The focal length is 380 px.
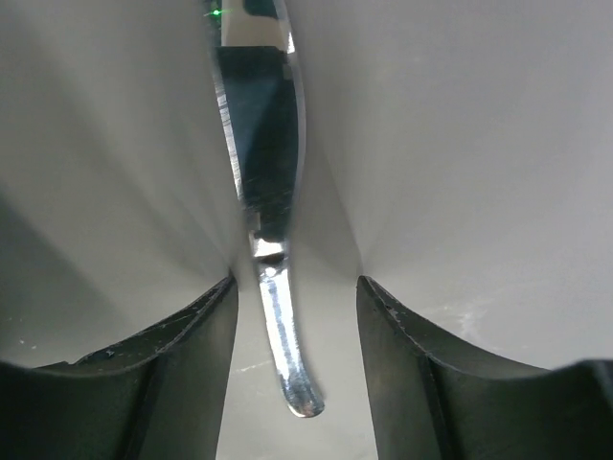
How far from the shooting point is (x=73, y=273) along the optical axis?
142 mm

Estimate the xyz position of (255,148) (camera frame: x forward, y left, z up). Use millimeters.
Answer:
(118, 16, 27)

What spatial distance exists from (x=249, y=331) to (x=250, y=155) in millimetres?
84

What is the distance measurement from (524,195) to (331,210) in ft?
0.231

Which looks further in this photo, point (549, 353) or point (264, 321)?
point (549, 353)

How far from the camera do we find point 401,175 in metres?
0.127

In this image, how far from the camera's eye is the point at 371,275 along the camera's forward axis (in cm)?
15.3

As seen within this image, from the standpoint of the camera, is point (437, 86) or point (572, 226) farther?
point (572, 226)

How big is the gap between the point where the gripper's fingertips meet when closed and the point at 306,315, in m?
0.022

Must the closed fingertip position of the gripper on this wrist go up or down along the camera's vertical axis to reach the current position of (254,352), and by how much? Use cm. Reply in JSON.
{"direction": "down", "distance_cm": 3.6}

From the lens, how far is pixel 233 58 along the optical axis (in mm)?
102

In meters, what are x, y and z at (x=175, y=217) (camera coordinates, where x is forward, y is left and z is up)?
(0.130, 0.045, 0.006)

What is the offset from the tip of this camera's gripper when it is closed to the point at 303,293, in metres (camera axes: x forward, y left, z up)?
(0.007, -0.002, -0.005)

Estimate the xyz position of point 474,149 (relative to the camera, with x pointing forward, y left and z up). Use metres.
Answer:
(0.123, -0.056, 0.028)

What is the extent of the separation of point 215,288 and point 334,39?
8.4 cm

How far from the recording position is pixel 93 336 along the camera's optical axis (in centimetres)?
16.3

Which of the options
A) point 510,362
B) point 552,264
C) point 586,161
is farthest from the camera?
point 552,264

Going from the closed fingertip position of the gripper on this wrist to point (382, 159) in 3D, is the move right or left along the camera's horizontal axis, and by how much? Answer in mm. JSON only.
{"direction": "right", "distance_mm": 29}

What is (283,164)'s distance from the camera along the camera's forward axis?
0.122 m

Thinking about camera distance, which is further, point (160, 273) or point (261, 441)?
point (261, 441)

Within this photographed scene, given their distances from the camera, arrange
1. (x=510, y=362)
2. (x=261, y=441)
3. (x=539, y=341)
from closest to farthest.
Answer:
(x=510, y=362) → (x=539, y=341) → (x=261, y=441)

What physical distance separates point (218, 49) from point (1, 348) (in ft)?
0.530

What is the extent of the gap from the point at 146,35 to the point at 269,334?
4.89 inches

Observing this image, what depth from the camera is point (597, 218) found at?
0.144m

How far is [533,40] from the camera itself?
0.344 feet

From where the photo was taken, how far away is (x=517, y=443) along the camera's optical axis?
0.146ft
